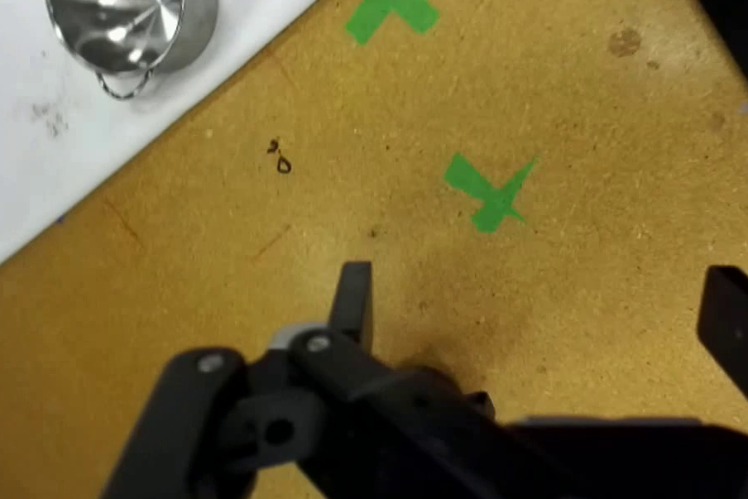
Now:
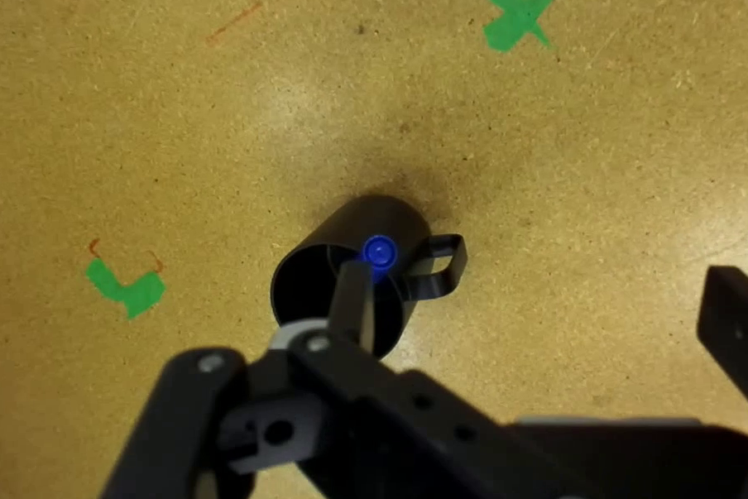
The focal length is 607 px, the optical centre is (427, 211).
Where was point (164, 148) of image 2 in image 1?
hidden
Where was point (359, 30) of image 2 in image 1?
[371, 234]
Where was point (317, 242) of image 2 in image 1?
hidden
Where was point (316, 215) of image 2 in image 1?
hidden
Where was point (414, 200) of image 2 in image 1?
[442, 365]
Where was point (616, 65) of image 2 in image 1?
[584, 229]
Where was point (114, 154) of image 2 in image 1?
hidden
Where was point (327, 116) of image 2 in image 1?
hidden
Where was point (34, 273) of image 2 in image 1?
hidden
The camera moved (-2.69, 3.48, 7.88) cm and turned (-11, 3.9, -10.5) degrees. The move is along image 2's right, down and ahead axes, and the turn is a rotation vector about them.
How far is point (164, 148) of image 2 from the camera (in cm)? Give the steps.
In image 1: hidden, so can't triangulate
Estimated depth ≈ 47.6 cm
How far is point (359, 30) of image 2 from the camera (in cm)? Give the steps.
In image 1: (371, 234)
Lens distortion: small
With the camera's turn undone = (371, 234) rotated by (11, -3.9, 10.5) degrees = (336, 102)
Shift in y = 102 - 30 = 72 px
Pixels from centre = 102 - 211 = -109 px
Depth = (focal length · move down - pixels from centre · move ahead) / shift = (607 · 3.48 - (-109) · 7.88) / 72 = (2112.36 - (-858.92)) / 72 = 2971.28 / 72 = 41.3 cm
